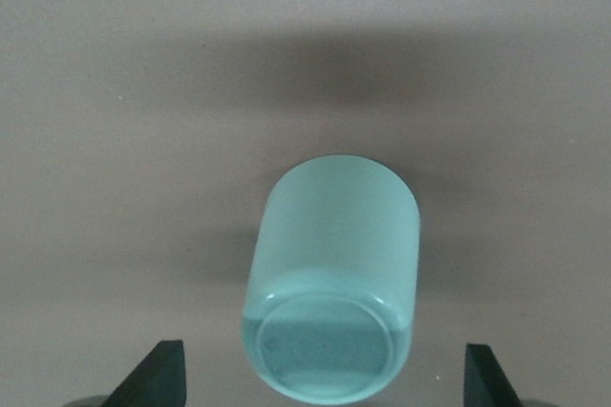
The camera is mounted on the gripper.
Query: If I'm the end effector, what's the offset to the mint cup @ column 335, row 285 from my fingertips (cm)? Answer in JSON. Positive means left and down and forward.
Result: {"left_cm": -0.3, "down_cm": -3.0, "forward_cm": -1.5}
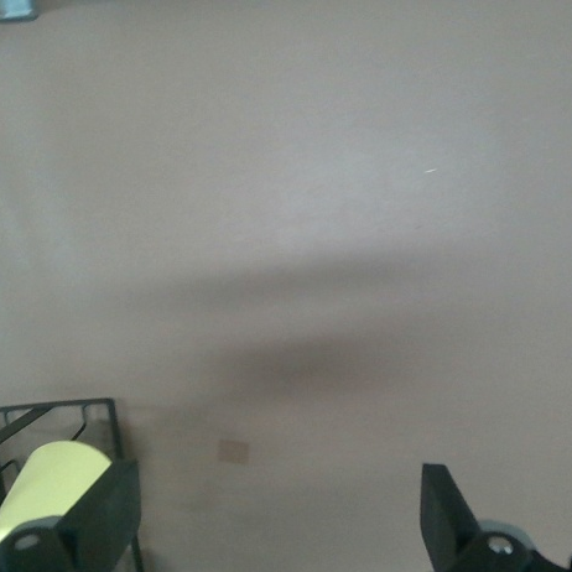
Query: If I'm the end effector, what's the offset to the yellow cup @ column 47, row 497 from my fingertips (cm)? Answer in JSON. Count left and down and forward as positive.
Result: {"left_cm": 15.9, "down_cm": 8.2, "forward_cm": 13.2}
